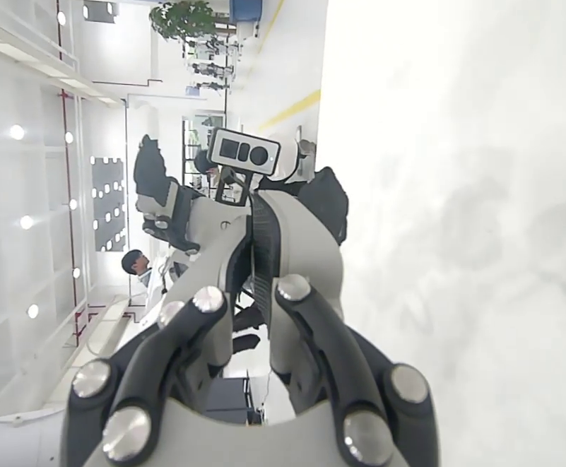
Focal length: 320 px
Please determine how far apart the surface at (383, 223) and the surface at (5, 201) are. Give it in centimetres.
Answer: 591.5cm or so.
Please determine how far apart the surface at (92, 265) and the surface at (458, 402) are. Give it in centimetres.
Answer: 724.0cm or so.
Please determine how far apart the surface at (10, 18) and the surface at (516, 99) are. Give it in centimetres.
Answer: 642.8cm or so.
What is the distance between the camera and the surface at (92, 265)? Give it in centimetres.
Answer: It's roughly 619.2cm from the lens.
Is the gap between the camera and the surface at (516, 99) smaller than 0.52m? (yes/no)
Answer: yes
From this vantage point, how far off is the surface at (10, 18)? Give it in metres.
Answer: Its depth is about 4.017m.
